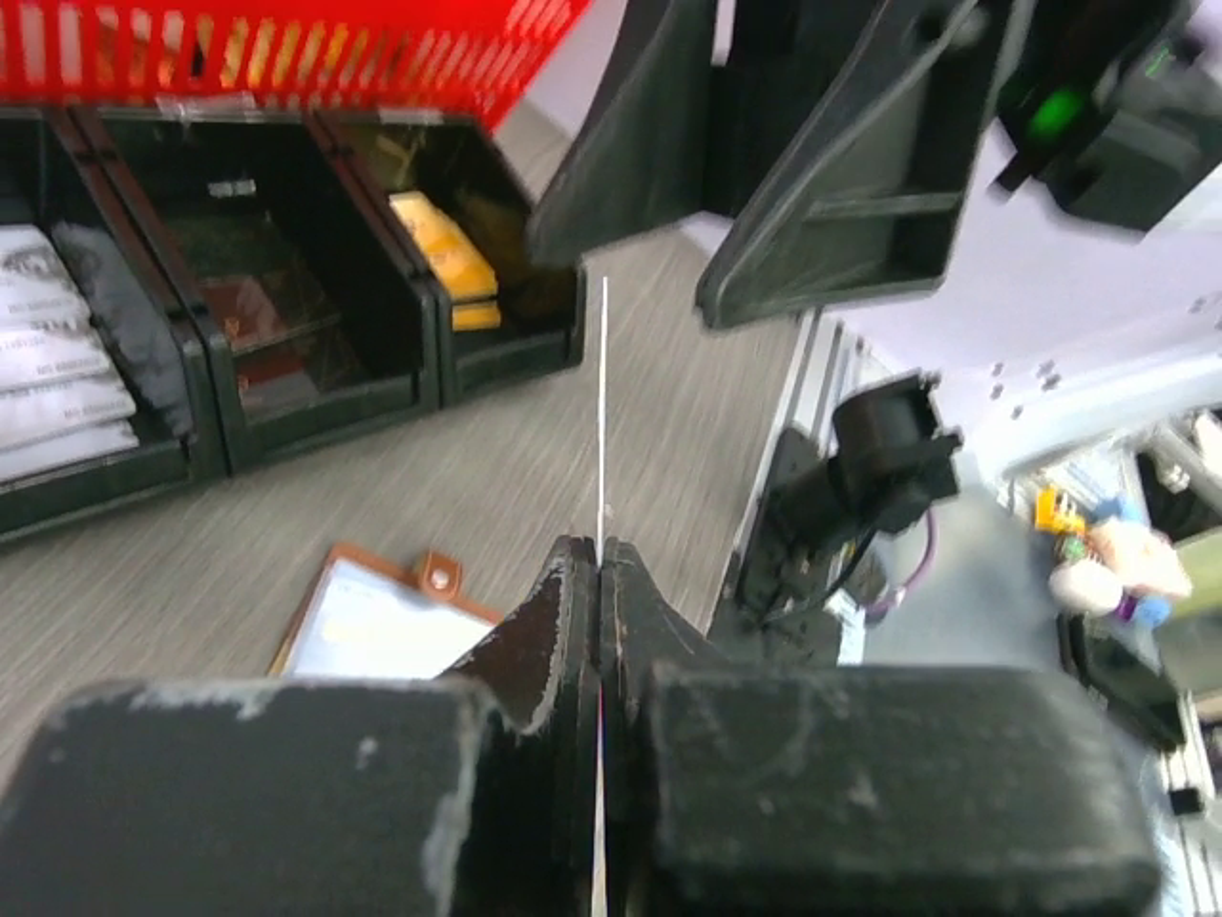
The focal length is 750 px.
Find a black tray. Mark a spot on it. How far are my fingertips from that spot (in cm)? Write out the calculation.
Where the fingertips would meet: at (595, 554), depth ~ 14.9 cm
Black tray: at (340, 367), depth ~ 42.9 cm
Forward = object depth - fingertip depth = 42.9 - 14.9 = 28.0 cm
Right of the fingertips ~ -15.3 cm
Down from the fingertips ~ -7.3 cm
Distance = sqrt(forward**2 + right**2 + down**2) = sqrt(28.0**2 + (-15.3)**2 + (-7.3)**2) = 32.7 cm
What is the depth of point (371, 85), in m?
0.47
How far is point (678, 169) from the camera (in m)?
0.24
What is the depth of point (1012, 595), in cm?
72.3
